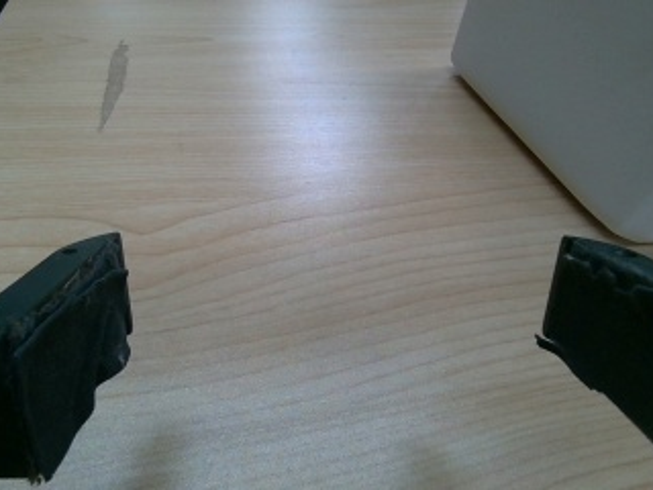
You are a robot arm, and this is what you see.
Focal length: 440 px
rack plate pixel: rack plate not found
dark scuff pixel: (x=113, y=84)
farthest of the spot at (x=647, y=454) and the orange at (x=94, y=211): can't see any orange
